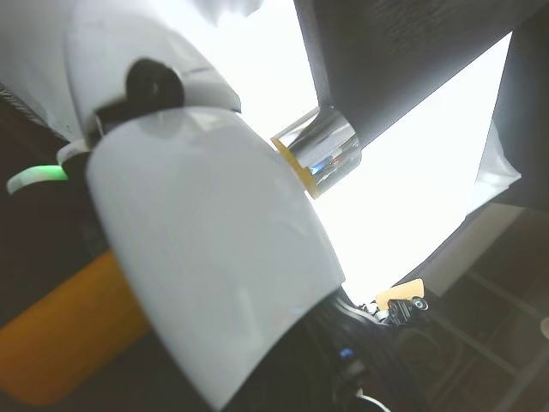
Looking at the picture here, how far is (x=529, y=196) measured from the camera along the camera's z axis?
0.733 metres

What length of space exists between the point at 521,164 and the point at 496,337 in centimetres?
169.7

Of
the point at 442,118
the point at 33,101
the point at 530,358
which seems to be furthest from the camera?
the point at 530,358

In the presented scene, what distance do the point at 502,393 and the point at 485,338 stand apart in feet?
1.052

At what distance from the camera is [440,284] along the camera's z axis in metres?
2.031

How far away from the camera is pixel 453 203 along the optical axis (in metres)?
0.619

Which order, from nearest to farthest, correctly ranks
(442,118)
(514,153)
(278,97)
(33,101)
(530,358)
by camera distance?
(33,101)
(278,97)
(442,118)
(514,153)
(530,358)

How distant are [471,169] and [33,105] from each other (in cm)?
68.9

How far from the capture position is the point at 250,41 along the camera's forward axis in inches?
9.02

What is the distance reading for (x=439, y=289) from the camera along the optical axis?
202.7 cm

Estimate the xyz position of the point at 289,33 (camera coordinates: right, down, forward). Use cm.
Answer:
(0.3, -17.0, 24.0)

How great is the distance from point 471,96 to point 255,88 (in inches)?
15.44

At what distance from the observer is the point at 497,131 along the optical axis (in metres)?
0.572

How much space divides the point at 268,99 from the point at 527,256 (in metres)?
2.359

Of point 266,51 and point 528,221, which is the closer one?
point 266,51

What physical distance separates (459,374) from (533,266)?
88.4cm

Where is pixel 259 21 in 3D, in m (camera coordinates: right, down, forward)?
(-0.021, -0.171, 0.225)

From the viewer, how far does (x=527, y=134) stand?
561 mm

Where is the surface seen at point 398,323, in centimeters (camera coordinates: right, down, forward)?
(14.2, 11.6, 35.6)

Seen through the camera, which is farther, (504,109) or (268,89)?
(504,109)

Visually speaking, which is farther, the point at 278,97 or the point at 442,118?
the point at 442,118

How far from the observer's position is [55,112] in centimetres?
19.5

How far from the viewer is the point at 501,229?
6.549 ft
